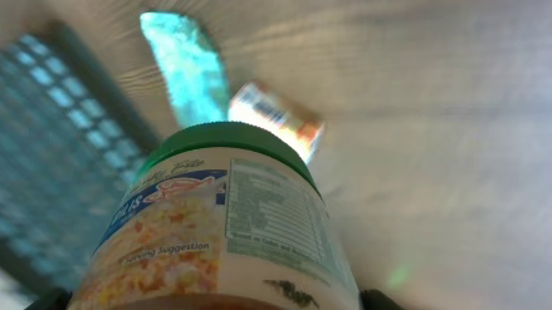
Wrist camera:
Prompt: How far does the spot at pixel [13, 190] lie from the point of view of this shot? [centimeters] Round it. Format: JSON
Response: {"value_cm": 47}

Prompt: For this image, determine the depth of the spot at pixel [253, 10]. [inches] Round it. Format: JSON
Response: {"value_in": 11}

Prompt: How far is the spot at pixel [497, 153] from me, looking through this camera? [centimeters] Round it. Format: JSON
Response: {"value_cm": 25}

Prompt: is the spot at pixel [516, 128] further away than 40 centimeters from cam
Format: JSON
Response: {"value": false}

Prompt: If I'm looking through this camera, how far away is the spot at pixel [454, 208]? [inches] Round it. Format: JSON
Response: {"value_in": 12}

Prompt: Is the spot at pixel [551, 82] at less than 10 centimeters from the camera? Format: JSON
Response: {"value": false}

